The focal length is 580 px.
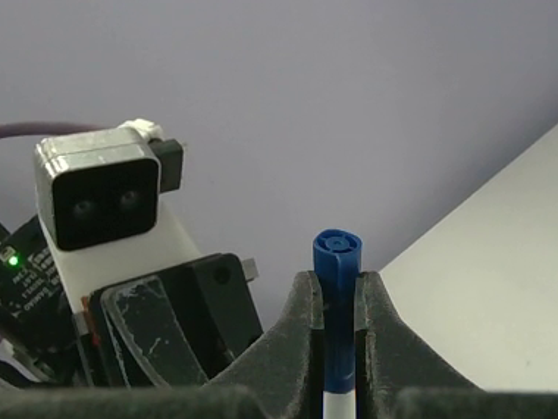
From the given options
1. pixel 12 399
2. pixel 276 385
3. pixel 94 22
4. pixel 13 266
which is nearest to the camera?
pixel 12 399

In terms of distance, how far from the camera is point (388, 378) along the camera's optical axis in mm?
78

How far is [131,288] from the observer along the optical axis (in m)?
0.219

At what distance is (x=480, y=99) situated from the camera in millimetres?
741

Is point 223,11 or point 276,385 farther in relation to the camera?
point 223,11

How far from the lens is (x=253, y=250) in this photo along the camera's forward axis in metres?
0.759

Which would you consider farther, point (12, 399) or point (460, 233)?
point (460, 233)

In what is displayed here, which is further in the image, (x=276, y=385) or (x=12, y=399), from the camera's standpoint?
(x=276, y=385)

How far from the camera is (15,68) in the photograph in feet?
2.154

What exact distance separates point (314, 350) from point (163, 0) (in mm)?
632

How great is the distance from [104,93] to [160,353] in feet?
1.719

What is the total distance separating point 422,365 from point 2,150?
685mm

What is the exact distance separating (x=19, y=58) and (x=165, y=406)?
27.43 inches

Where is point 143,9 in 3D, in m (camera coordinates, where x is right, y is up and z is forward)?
(-0.148, 0.219, 0.657)

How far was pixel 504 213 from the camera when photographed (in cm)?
65.8

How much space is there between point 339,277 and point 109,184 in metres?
0.122

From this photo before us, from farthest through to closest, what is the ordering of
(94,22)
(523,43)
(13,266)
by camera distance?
(523,43)
(94,22)
(13,266)

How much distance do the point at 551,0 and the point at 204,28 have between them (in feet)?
1.456

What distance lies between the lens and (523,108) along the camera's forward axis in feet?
2.469

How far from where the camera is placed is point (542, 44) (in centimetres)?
73.2

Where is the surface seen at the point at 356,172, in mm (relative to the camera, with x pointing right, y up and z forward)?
(101, 48, 747)

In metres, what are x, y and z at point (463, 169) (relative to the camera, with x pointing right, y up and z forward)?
(0.251, 0.054, 0.766)

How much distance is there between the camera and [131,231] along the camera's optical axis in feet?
0.789
